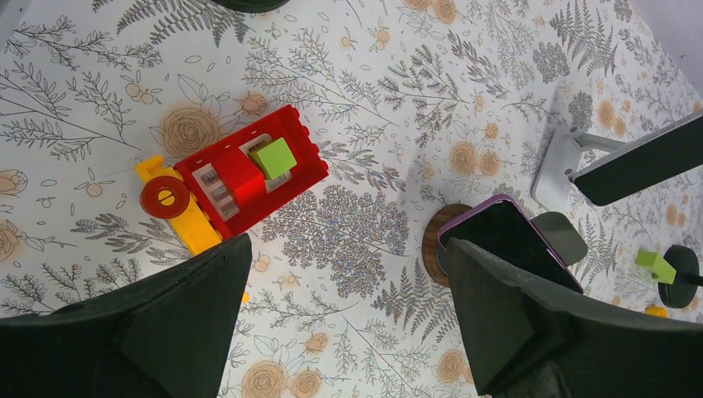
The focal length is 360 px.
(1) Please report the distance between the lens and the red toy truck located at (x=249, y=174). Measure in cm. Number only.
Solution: 27.0
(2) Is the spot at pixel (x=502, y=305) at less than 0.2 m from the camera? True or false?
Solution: true
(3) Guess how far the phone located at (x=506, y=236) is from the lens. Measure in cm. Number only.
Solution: 29.9
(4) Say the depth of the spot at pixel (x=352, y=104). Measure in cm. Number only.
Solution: 33.7
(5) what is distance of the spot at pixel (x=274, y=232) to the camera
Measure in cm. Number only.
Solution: 31.0
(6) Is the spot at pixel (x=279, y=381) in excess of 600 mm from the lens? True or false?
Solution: false
